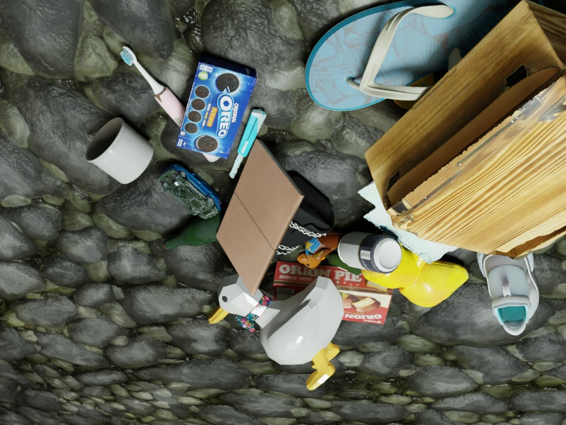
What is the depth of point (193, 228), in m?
1.05
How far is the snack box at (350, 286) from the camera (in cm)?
118.0
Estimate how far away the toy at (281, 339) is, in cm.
110.1
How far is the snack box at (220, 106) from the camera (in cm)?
82.6
